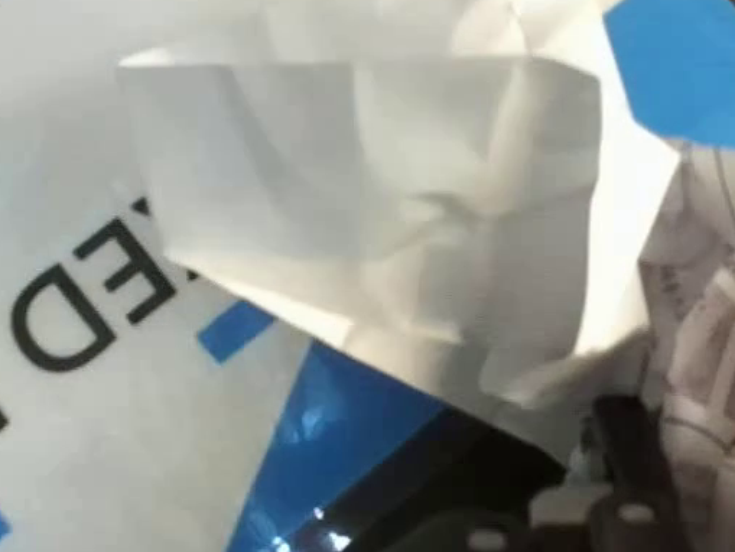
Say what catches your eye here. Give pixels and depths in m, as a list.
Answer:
- tissue (446,200): 0.156 m

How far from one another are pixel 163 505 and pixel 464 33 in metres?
0.100

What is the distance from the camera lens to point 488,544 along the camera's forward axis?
0.390 feet

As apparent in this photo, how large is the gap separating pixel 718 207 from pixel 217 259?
0.251 ft

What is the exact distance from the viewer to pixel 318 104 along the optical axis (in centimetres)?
15.5

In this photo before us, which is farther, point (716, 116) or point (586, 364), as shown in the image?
point (716, 116)

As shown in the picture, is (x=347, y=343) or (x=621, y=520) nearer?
(x=621, y=520)

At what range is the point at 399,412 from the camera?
19.2 centimetres

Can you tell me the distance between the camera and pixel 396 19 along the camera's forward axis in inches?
5.88

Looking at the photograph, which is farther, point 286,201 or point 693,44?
point 693,44

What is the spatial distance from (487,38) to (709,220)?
0.134ft

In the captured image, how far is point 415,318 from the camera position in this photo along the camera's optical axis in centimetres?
16.3

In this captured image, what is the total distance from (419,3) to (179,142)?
43 millimetres

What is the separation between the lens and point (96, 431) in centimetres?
19.5

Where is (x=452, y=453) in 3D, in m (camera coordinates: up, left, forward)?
(-0.032, -0.016, 0.190)

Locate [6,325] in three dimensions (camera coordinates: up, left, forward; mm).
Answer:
(-9, 64, 199)

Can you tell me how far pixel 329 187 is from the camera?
0.159 m

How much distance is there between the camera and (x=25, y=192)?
0.202m
